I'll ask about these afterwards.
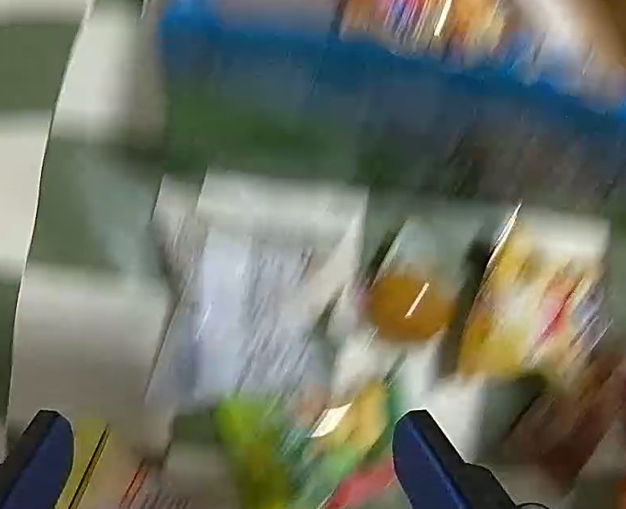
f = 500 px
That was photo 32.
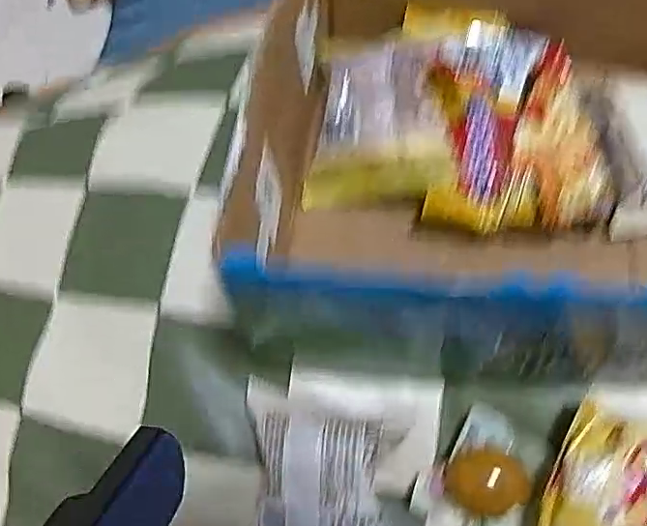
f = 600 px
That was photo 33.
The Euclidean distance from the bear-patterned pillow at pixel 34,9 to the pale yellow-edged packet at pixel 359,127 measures 100 cm.
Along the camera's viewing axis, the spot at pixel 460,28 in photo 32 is 25 cm out.
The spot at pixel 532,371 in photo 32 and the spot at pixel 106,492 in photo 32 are 23 cm apart.
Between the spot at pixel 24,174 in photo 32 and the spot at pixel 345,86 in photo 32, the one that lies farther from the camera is the spot at pixel 24,174 in photo 32.
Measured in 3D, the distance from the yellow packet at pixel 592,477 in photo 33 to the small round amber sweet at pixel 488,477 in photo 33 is 5 cm.
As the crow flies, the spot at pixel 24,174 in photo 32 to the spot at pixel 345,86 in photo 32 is 16 cm.
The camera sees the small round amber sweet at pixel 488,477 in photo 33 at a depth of 27 cm.
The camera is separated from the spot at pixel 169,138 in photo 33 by 37 cm.
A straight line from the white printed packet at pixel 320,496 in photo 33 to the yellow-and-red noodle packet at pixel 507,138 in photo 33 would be 21 cm long.
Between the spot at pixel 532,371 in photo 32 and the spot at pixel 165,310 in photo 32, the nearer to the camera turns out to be the spot at pixel 165,310 in photo 32.
